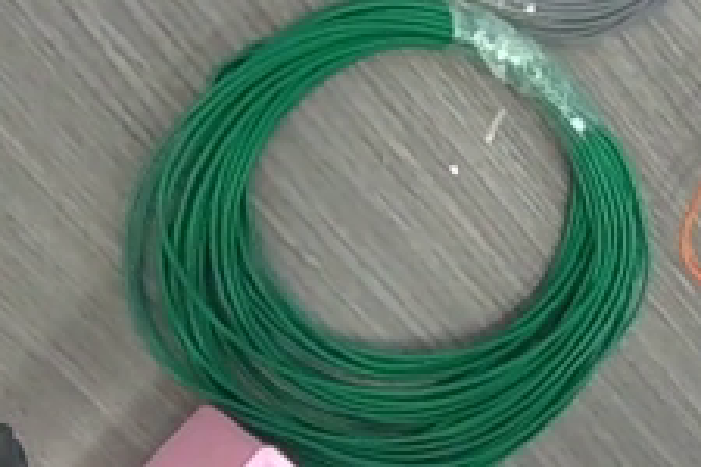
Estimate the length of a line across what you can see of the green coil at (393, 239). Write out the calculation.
True size ≈ 13.5 cm
Endpoints: (202, 96), (583, 382)
Apparent size = sqrt((583 - 202)^2 + (382 - 96)^2) = 476 px
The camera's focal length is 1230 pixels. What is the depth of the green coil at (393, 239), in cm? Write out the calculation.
Distance = focal length * true size / apparent size = 1230 * 13.5 / 476 = 34.9 cm
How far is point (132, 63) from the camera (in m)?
0.309
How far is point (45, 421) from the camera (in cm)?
30.9
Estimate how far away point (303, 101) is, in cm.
32.4
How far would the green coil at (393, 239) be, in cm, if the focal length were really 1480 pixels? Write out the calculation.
Distance = focal length * true size / apparent size = 1480 * 13.5 / 476 = 42.0 cm
